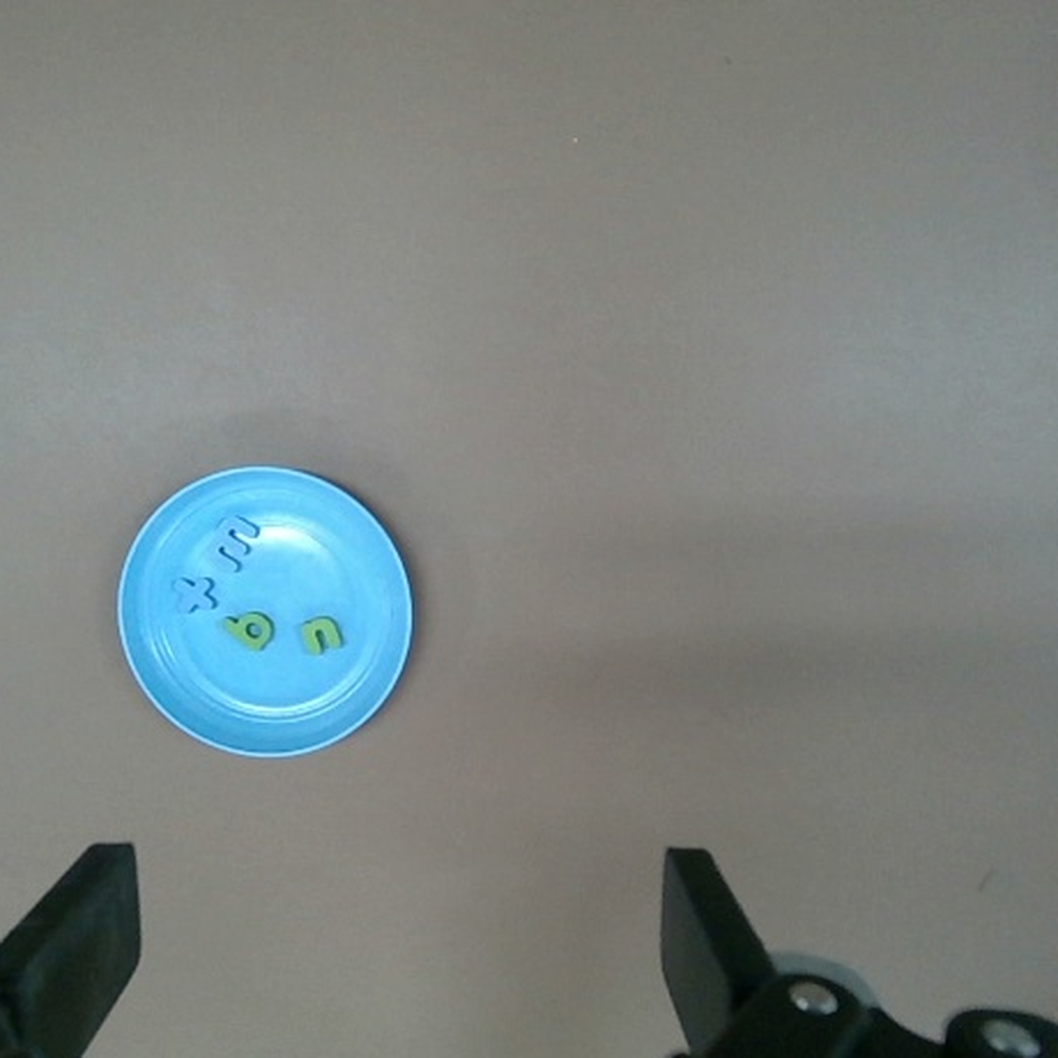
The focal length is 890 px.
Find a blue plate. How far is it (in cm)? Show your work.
Pixel: (261, 599)
Endpoints: (118, 611), (410, 611)
Span in pixels = 410 - 118 = 292 px
Physical span ≈ 19.9 cm
Distance from the camera = focal length × physical span / span in pixels = 890 × 19.9 / 292 = 60.7 cm
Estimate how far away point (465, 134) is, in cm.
58.4
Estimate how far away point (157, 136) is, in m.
0.585
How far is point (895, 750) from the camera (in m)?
0.634
